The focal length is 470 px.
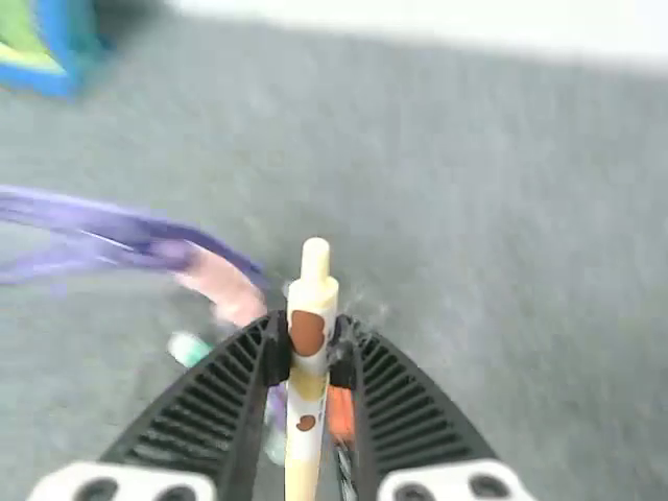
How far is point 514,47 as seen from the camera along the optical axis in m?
0.442

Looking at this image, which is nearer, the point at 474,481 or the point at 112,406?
the point at 474,481

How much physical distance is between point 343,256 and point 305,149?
0.395ft

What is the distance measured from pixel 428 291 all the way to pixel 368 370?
0.765ft

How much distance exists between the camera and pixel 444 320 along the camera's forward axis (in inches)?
12.91

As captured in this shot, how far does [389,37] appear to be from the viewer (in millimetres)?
479

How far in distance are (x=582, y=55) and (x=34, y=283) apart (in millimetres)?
516

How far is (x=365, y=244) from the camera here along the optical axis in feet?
1.208

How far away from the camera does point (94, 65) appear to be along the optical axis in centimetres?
51.3

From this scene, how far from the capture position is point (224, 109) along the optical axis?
471 mm

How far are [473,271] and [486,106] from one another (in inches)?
6.59

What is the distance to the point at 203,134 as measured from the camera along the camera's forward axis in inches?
17.97

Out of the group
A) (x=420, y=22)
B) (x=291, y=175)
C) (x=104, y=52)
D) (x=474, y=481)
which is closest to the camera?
(x=474, y=481)

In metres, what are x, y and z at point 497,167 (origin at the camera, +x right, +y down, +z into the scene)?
(0.125, -0.069, 0.388)

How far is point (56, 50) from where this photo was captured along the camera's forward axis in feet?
1.476

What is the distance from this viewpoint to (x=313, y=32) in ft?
1.654

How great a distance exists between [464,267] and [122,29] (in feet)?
1.630

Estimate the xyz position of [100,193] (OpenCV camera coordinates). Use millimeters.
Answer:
(-225, -53, 435)

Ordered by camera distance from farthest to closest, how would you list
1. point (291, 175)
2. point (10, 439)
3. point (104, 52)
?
point (104, 52) > point (291, 175) > point (10, 439)

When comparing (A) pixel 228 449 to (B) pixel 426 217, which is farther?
(B) pixel 426 217

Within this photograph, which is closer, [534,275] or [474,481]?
[474,481]

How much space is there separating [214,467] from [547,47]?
0.470m

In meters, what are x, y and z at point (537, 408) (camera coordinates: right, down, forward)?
(0.118, 0.097, 0.291)
